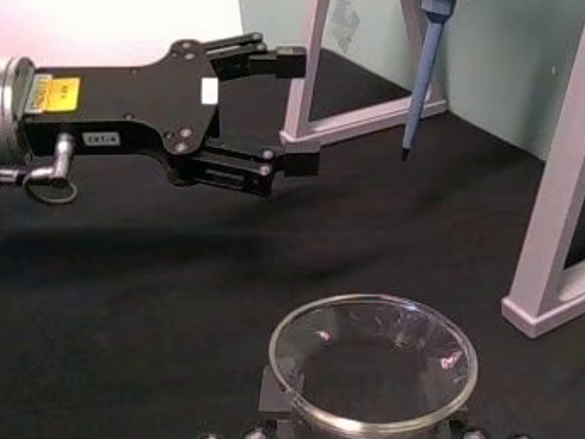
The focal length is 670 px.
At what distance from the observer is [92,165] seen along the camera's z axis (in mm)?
583

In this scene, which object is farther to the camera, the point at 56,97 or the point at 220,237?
the point at 220,237

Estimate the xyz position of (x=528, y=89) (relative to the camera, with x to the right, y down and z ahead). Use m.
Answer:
(0.192, -0.106, 0.531)

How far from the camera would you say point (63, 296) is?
0.423 m

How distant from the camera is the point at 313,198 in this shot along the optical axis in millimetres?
505

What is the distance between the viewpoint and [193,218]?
49.3 cm

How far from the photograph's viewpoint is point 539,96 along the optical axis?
0.519 meters

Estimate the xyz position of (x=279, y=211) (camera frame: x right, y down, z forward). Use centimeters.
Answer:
(-0.9, -0.6, 49.1)

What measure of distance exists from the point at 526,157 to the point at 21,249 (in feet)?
1.287

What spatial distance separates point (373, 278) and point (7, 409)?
21.1cm

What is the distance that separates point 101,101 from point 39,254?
170 mm

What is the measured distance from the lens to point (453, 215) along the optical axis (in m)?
0.472

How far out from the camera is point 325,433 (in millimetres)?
142

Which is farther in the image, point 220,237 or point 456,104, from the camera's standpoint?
point 456,104

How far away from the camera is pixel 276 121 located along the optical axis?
2.111 feet

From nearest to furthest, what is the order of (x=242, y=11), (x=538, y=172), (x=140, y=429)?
(x=140, y=429)
(x=538, y=172)
(x=242, y=11)

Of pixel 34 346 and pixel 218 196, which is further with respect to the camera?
pixel 218 196

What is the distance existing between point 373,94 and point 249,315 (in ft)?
1.196

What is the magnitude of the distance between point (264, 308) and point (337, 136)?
0.778ft

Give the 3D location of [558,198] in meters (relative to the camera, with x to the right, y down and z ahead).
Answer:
(0.134, -0.011, 0.330)

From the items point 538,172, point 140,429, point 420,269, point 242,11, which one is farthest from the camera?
point 242,11

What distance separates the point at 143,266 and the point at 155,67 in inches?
5.69

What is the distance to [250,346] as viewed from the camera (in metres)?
0.370
